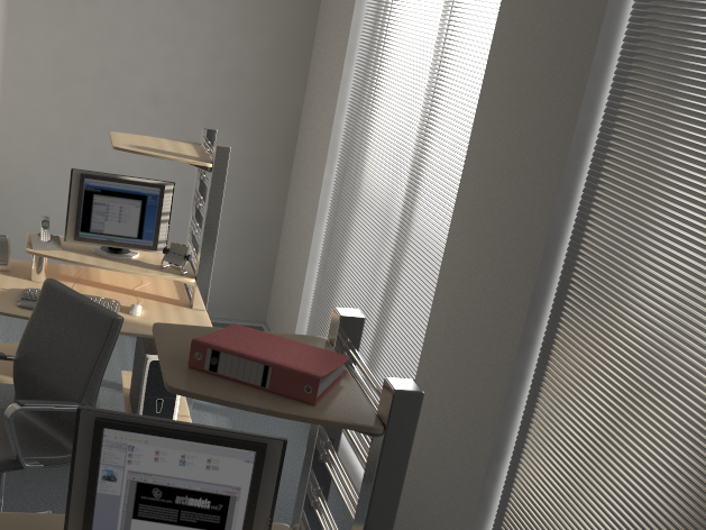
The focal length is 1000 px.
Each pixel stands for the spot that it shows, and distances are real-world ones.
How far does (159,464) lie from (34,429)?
1.72 metres

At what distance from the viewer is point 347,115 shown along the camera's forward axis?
5.93 meters

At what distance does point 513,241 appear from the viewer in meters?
3.61

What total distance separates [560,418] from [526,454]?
9.7 inches

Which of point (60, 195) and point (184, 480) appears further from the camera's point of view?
point (60, 195)

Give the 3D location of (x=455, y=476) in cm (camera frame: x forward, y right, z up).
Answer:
(385, 39, -82)

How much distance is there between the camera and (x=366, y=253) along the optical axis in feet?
17.5

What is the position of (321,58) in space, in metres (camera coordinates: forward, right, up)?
(6.38, -0.20, 1.30)

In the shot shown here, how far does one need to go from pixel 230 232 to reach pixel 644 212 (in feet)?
13.8

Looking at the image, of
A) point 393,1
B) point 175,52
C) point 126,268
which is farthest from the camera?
point 175,52

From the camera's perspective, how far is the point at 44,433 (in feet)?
12.7

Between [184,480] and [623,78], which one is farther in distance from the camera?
[623,78]

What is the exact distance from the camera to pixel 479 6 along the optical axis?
4270mm

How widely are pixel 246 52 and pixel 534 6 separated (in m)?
3.18

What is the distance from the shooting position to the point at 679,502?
2.69 m

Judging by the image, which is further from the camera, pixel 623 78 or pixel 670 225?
pixel 623 78

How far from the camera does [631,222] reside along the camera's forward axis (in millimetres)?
3052

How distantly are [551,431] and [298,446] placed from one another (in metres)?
2.26

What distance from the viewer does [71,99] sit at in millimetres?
6292

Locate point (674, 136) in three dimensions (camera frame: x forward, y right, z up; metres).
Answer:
(2.91, 0.90, 0.36)

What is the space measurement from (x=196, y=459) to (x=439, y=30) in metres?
2.89

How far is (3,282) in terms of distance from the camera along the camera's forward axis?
480cm

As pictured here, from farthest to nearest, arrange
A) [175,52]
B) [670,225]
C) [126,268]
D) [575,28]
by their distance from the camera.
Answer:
1. [175,52]
2. [126,268]
3. [575,28]
4. [670,225]
